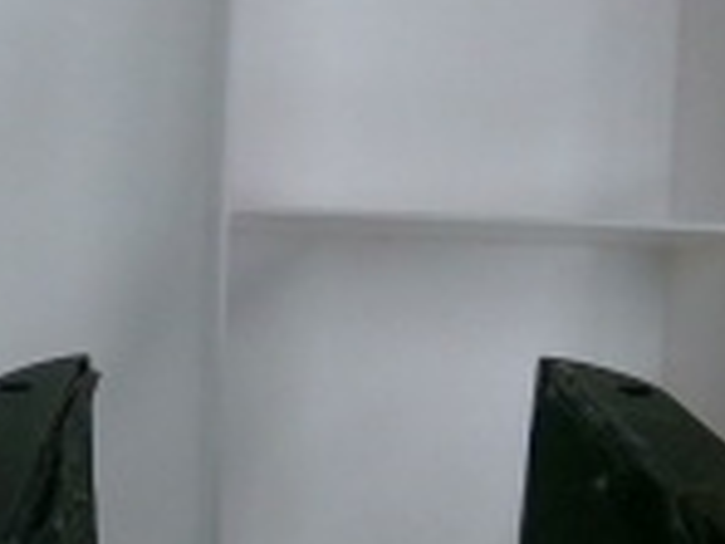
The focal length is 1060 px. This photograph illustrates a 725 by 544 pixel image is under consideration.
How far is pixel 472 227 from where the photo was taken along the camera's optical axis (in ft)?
0.554

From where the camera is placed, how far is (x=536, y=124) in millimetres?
179

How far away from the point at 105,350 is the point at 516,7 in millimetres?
86

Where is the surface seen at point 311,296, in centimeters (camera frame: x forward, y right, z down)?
(17.1, -0.9, 0.4)

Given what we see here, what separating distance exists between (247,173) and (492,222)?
0.039 meters

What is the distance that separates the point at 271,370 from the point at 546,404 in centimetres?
7.1

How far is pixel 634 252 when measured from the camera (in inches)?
7.12

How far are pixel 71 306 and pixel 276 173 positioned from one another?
0.127 ft

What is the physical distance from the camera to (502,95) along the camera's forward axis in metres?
0.178

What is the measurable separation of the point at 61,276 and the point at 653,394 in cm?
9.8

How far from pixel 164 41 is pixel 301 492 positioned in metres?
0.075

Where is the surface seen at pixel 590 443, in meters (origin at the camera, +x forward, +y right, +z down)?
(0.095, 0.020, 0.015)

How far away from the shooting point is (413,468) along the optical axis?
0.565 ft

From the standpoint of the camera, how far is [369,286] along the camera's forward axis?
0.173 m

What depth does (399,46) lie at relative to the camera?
0.577ft

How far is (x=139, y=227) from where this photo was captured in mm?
167

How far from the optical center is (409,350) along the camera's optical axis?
173 mm

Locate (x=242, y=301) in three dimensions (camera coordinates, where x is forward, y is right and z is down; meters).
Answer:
(0.169, -0.019, 0.005)
